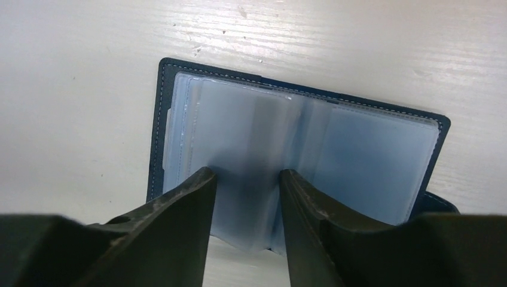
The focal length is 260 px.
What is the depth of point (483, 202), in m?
0.15
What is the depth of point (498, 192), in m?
0.15
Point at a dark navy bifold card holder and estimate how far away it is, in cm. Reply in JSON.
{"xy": [250, 125], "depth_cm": 13.9}
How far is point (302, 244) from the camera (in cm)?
9.2
